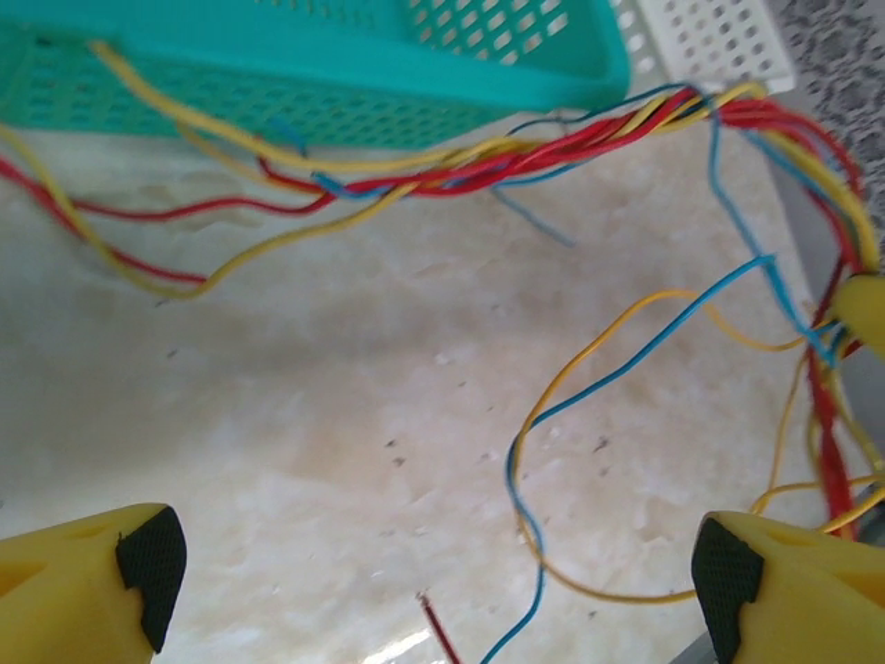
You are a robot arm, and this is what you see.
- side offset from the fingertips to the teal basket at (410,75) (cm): 0.8 left
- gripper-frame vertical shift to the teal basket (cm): 7.1 up
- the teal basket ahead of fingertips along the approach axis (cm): 10.6
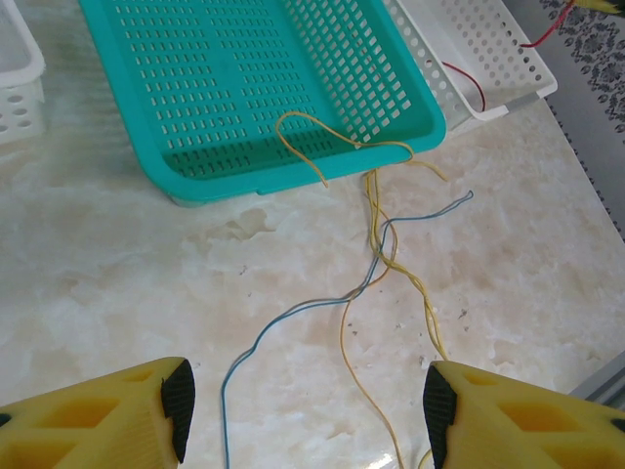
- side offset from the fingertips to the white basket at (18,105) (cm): 19.5 left
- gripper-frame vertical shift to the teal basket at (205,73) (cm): 5.2 up
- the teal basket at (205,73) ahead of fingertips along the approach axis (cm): 34.3
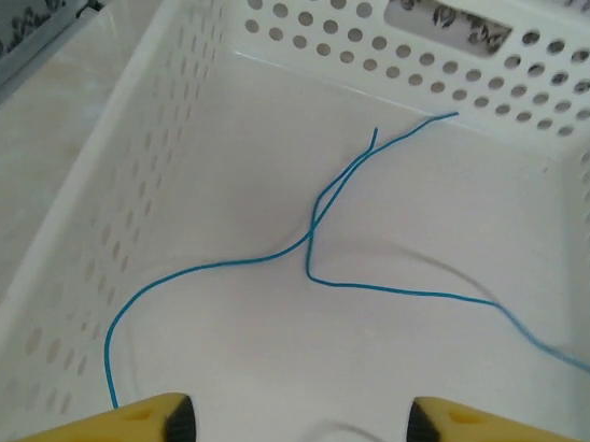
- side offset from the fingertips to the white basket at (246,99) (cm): 3.3 left
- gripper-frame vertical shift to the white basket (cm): 4.8 up
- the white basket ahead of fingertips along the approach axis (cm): 20.0
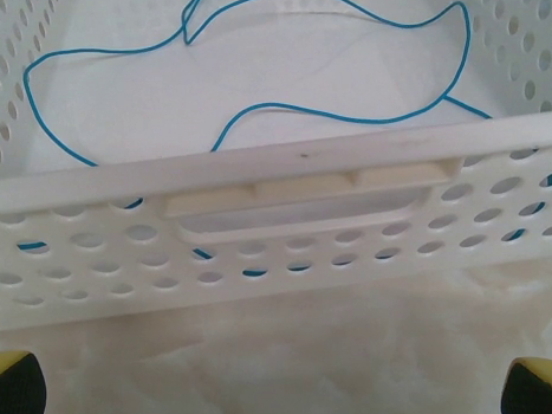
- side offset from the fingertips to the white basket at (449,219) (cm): 5.4 right
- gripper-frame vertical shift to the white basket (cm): 0.7 up
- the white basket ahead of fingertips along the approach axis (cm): 5.6
